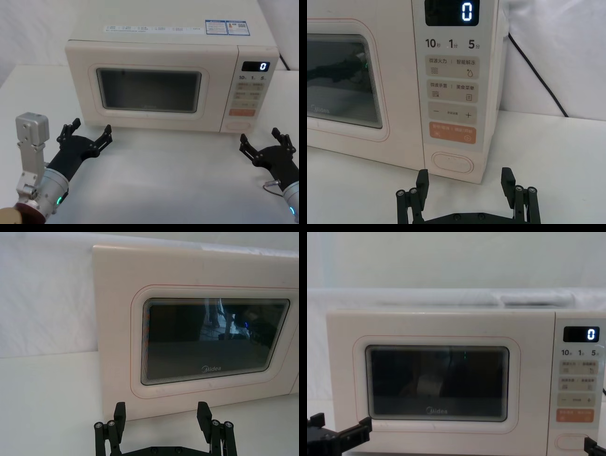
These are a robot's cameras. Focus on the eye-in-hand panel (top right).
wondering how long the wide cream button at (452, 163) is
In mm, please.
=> 58 millimeters
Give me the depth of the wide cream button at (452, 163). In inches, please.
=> 9.7 inches
